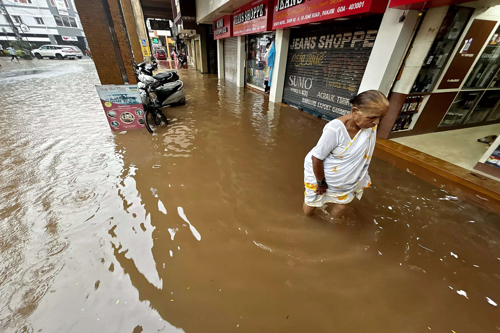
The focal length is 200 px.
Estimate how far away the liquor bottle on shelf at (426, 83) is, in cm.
410.9
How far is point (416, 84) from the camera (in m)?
4.000
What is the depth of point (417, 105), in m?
4.359
